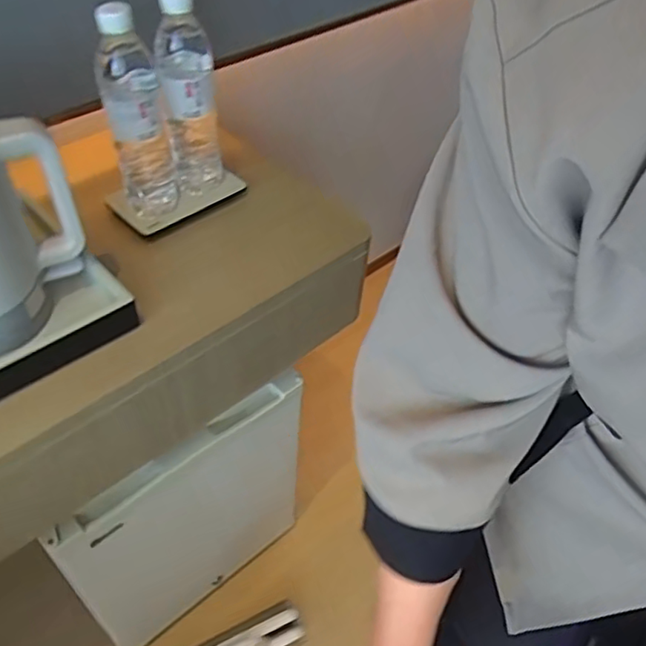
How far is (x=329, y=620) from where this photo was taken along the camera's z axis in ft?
3.610

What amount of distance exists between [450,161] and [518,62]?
10.2 cm

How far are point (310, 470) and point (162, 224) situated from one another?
2.695 feet

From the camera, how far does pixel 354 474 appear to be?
1235mm

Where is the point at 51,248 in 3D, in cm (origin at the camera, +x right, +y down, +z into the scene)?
(-26.8, -7.3, 58.3)

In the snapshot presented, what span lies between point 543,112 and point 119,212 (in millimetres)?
615

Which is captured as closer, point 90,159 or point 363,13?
point 90,159

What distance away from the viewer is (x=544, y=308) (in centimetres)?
30.2

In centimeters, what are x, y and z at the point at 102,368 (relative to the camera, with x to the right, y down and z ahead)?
(-21.9, 4.5, 58.0)

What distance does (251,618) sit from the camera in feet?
3.356

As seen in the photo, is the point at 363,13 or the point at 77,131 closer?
the point at 77,131

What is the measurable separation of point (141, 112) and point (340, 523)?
862mm

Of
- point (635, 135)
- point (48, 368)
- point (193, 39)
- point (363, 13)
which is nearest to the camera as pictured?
point (635, 135)

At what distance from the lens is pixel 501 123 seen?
237 millimetres

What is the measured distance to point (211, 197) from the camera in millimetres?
770

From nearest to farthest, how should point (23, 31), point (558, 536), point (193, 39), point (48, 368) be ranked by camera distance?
point (558, 536)
point (48, 368)
point (193, 39)
point (23, 31)

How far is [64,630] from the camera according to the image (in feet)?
3.497

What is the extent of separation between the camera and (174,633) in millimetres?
1005

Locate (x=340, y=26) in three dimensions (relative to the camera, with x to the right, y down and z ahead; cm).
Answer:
(2.6, -44.8, 93.9)

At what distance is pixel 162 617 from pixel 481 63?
3.422 ft

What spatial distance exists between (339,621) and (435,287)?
0.963 meters

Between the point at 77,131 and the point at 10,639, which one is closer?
the point at 77,131

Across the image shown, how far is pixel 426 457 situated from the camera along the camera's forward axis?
38.3cm
